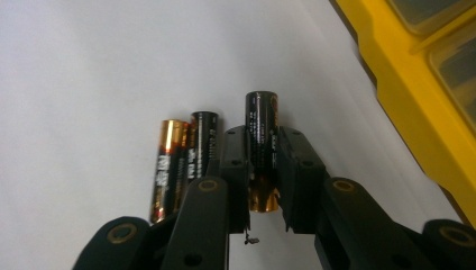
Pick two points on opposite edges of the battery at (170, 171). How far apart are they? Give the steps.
Real span ≈ 1.4 cm
Opposite edges: (155, 170), (184, 173)
Span in pixels = √((184 - 155)² + (173 - 170)²) = 29 px
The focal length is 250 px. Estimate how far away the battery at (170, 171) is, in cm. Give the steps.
Depth = focal length · real span / span in pixels = 250 · 1.4 / 29 = 12.1 cm
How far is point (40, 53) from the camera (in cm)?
13.6
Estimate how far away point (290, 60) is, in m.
0.14
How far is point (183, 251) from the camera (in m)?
0.05
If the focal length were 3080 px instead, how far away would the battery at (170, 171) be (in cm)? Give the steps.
Depth = focal length · real span / span in pixels = 3080 · 1.4 / 29 = 148.7 cm
